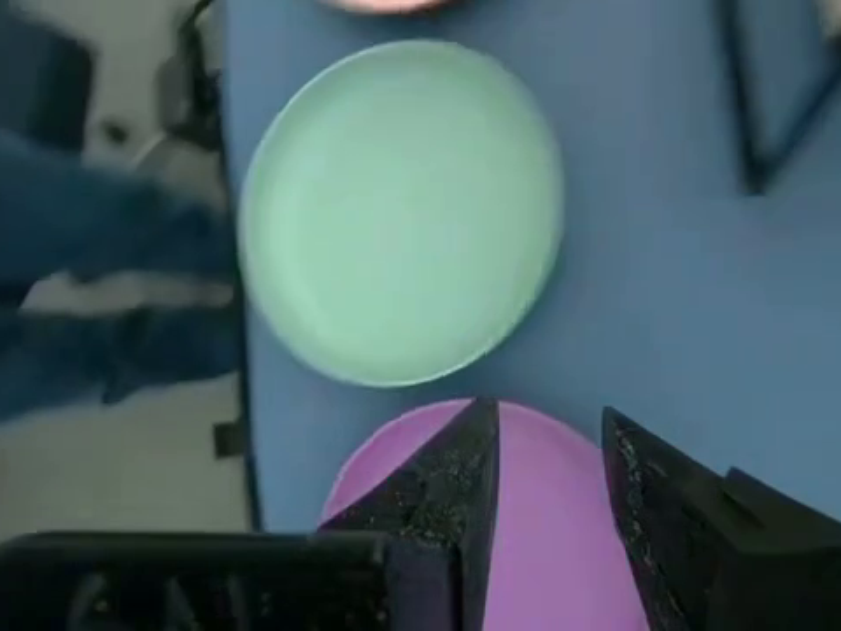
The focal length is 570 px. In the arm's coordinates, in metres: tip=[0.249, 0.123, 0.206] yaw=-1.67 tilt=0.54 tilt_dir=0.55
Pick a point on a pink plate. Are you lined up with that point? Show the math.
Pink plate: pixel (561, 579)
Spot straight below the gripper: (642, 375)
Gap right in the picture ≈ -0.047 m
Gap up in the picture ≈ -0.118 m
Picture right, in the arm's axes = (cos(yaw), sin(yaw)) = (cos(-1.67), sin(-1.67)) = (-0.099, -0.995)
Picture up, in the arm's axes = (-sin(yaw), cos(yaw)) = (0.995, -0.099)
Move = gap right · picture right + gap up · picture up = -0.047 · (-0.099, -0.995) + (-0.118) · (0.995, -0.099) = (-0.113, 0.058) m
Target = tip + move = (0.249, 0.123) + (-0.113, 0.058) = (0.136, 0.181) m
Distance to move = √((-0.113)² + 0.058²) = 0.127 m
Lined up (within 0.02 m)? 0.127 ≥ 0.02, so no
